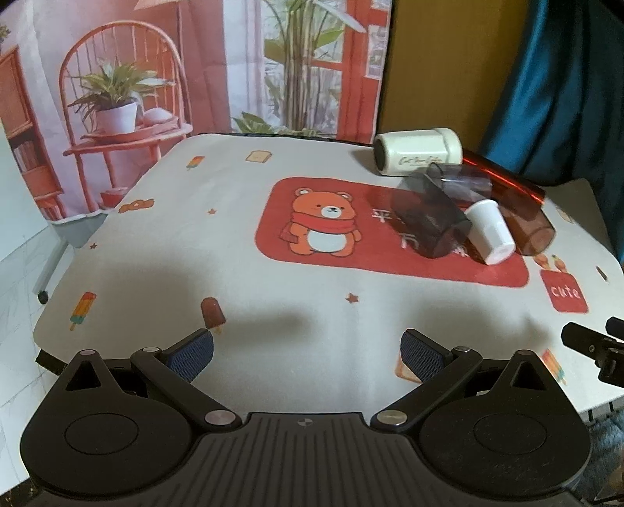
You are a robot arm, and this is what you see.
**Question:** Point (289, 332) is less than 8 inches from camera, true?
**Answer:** nope

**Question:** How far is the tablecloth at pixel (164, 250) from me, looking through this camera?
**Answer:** 12.8 inches

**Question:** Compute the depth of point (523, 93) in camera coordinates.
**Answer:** 14.4 inches

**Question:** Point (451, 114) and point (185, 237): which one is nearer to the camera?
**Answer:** point (185, 237)

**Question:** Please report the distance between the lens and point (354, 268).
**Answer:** 12.6 inches

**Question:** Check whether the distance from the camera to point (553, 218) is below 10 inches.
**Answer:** nope

